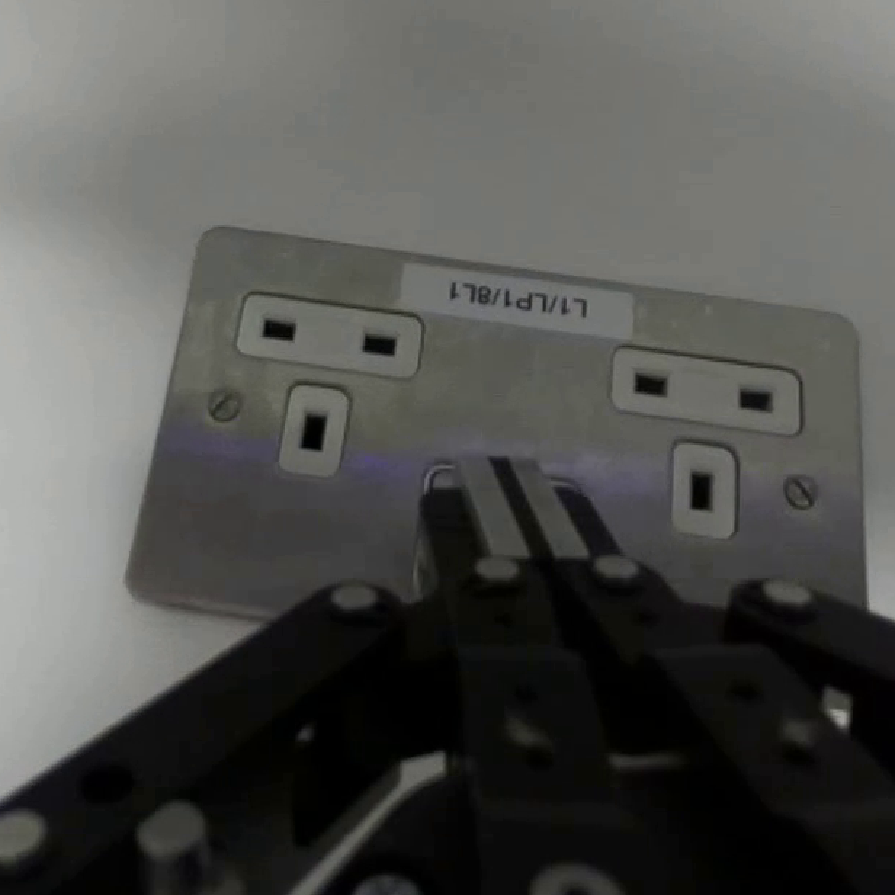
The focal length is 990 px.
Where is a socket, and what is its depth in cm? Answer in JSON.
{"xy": [520, 374], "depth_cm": 21.4}
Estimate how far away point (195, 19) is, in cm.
24.9
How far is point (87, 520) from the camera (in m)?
0.204
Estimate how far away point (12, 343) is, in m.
0.218
